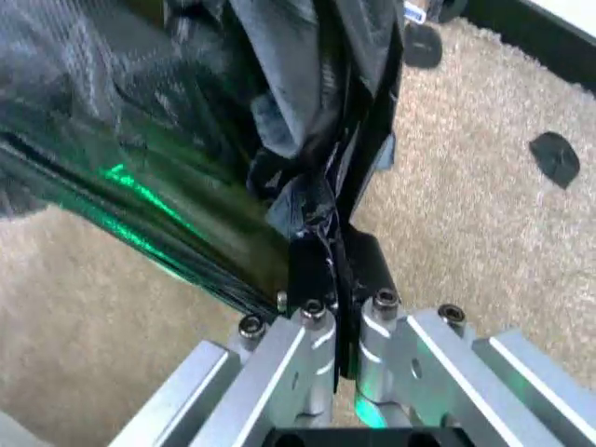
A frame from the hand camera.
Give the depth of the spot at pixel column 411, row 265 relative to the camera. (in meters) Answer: Looking through the camera, the spot at pixel column 411, row 265 is about 0.352 m away.
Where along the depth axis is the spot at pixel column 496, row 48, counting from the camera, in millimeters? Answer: The spot at pixel column 496, row 48 has a depth from the camera of 457 mm.
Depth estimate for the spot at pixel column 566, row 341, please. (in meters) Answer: The z-distance from the camera to the spot at pixel column 566, row 341 is 0.339 m.
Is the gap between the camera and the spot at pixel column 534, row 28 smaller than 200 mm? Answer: no
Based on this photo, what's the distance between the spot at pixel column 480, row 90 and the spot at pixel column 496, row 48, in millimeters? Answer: Straight-line distance, the spot at pixel column 480, row 90 to the spot at pixel column 496, row 48: 74 mm.
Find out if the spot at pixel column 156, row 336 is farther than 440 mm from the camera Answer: no
